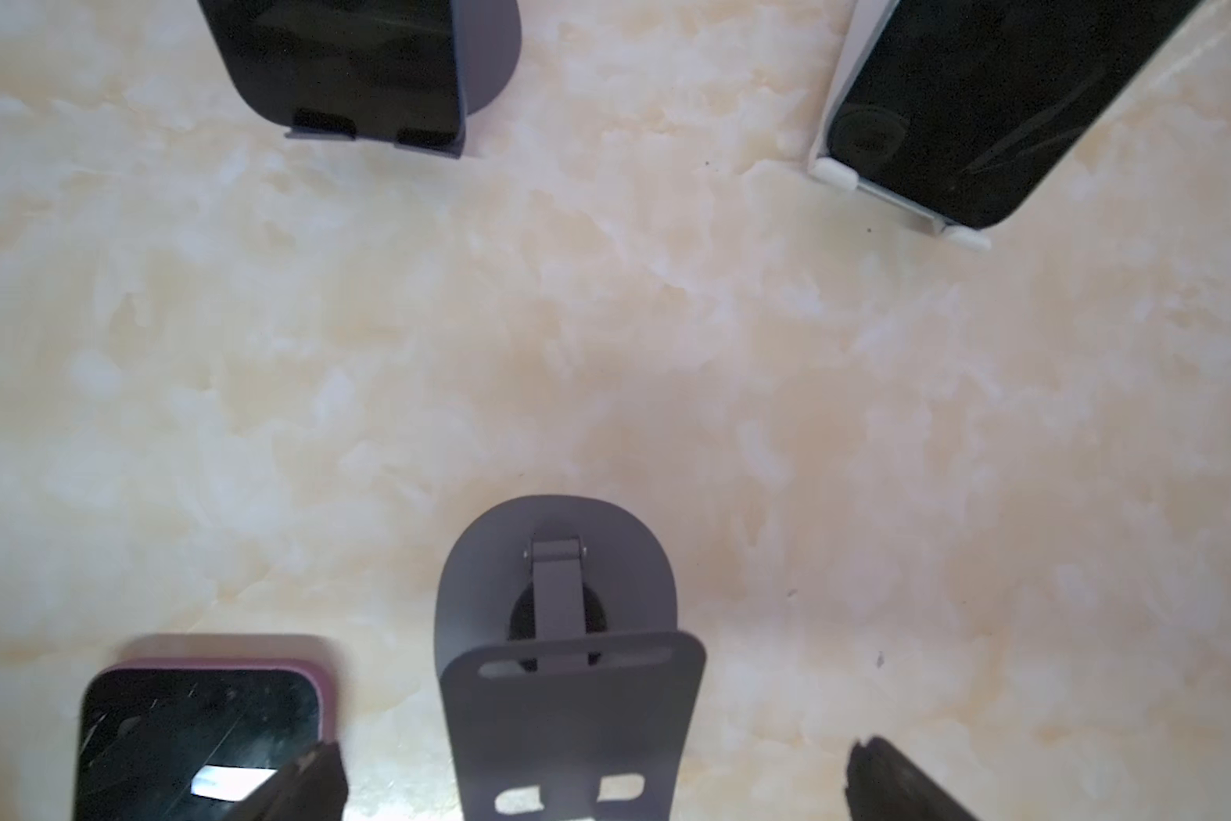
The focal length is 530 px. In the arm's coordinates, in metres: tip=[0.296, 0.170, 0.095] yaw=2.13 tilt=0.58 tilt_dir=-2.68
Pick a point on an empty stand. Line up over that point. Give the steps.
Empty stand: pixel (559, 585)
Spot straight below the gripper: (577, 713)
Offset right in the picture ≈ -0.003 m
Offset up in the picture ≈ 0.025 m
Picture right, in the arm's axes = (cos(yaw), sin(yaw)) = (cos(2.13), sin(2.13)) = (-0.531, 0.848)
Picture up, in the arm's axes = (-sin(yaw), cos(yaw)) = (-0.848, -0.531)
Move = offset right × picture right + offset up × picture up = -0.003 × (-0.531, 0.848) + 0.025 × (-0.848, -0.531) = (-0.020, -0.016) m
Target = tip + move = (0.296, 0.170) + (-0.020, -0.016) = (0.276, 0.154) m
Distance to move = √((-0.020)² + (-0.016)²) = 0.026 m
Lined up already (within 0.02 m)? 0.026 ≥ 0.02, so no
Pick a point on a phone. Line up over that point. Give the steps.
Phone: pixel (188, 749)
Spot straight below the gripper: (577, 713)
Offset right in the picture ≈ -0.114 m
Offset up in the picture ≈ -0.020 m
Picture right, in the arm's axes = (cos(yaw), sin(yaw)) = (cos(2.13), sin(2.13)) = (-0.531, 0.848)
Picture up, in the arm's axes = (-sin(yaw), cos(yaw)) = (-0.848, -0.531)
Move = offset right × picture right + offset up × picture up = -0.114 × (-0.531, 0.848) + (-0.020) × (-0.848, -0.531) = (0.077, -0.086) m
Target = tip + move = (0.296, 0.170) + (0.077, -0.086) = (0.373, 0.084) m
Distance to move = √(0.077² + (-0.086)²) = 0.115 m
Lined up already (within 0.02 m)? 0.115 ≥ 0.02, so no
